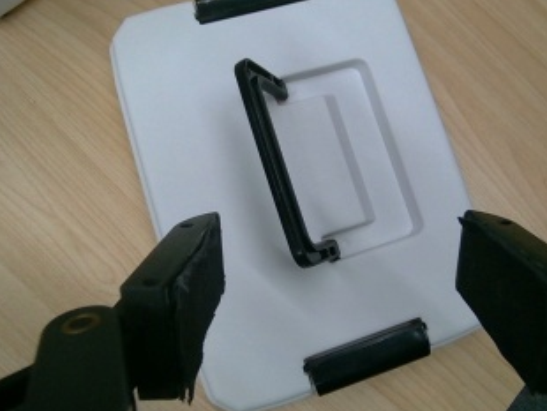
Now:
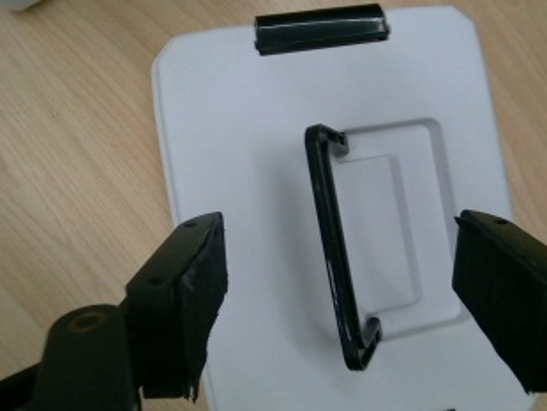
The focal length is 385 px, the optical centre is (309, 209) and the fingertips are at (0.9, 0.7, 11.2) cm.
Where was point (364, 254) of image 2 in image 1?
[313, 183]
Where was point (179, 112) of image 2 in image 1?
[134, 79]
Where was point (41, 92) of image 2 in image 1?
[18, 85]
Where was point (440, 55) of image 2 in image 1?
[359, 6]
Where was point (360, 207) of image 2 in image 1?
[304, 141]
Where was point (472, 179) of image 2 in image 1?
[403, 106]
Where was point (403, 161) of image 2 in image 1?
[338, 98]
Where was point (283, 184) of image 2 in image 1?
[230, 132]
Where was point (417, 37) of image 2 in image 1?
out of view
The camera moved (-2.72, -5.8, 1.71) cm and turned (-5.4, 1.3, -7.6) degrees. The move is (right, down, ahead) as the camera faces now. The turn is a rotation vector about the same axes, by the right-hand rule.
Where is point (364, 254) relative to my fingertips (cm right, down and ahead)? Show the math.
Match in image 1: (313, 183)
Lens distortion: small
Without the rotation = (313, 183) rotated by (5.4, -1.3, 7.6) degrees = (310, 147)
Shift in y = 147 - 254 = -107 px
Pixels from centre = 147 - 209 = -62 px
Depth = (focal length * move down - pixels from centre * move ahead) / shift = (385 * (-5.8) - (-62) * 1.71) / (-107) = (-2233 - (-106.02)) / (-107) = -2126.98 / (-107) = 19.9 cm
Right of the camera = (x - centre x) * depth / focal length = (364 - 309) * 19.9 / 385 = 2.8 cm
Down from the camera = (y - centre y) * depth / focal length = (254 - 209) * 19.9 / 385 = 2.3 cm
From the fingertips = (right, down, depth) - fingertips = (2.8, 2.3, 19.9) - (0.9, 0.7, 11.2) = (1.9, 1.6, 8.7) cm
Between the fingers? no
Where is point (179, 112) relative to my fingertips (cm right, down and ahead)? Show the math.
Match in image 1: (134, 79)
Lens distortion: small
Without the rotation = (134, 79) rotated by (5.4, -1.3, 7.6) degrees = (138, 11)
Shift in y = 11 - 112 = -101 px
Pixels from centre = 11 - 209 = -198 px
Depth = (focal length * move down - pixels from centre * move ahead) / shift = (385 * (-5.8) - (-198) * 1.71) / (-101) = (-2233 - (-338.58)) / (-101) = -1894.42 / (-101) = 18.8 cm
Right of the camera = (x - centre x) * depth / focal length = (179 - 309) * 18.8 / 385 = -6.3 cm
Down from the camera = (y - centre y) * depth / focal length = (112 - 209) * 18.8 / 385 = -4.7 cm
From the fingertips = (right, down, depth) - fingertips = (-6.3, -4.7, 18.8) - (0.9, 0.7, 11.2) = (-7.2, -5.4, 7.6) cm
Between the fingers? no
